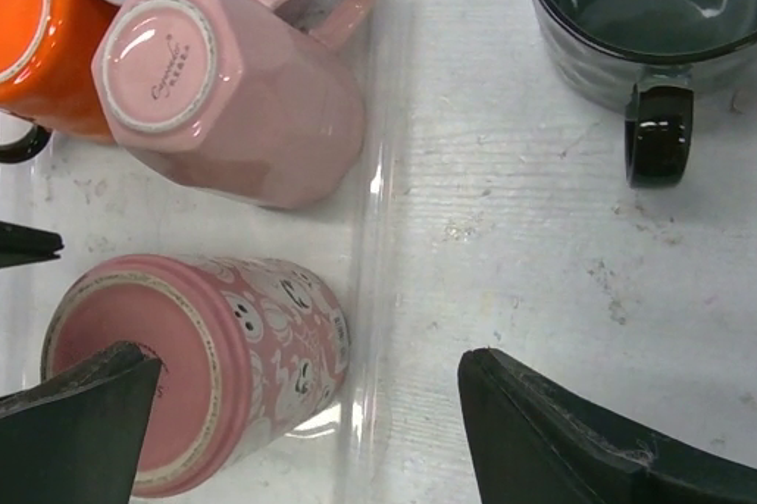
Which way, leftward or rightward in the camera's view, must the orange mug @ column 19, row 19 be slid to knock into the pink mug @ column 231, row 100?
Rightward.

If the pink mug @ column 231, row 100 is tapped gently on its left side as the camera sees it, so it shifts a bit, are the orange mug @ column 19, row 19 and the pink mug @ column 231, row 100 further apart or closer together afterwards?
Further apart.

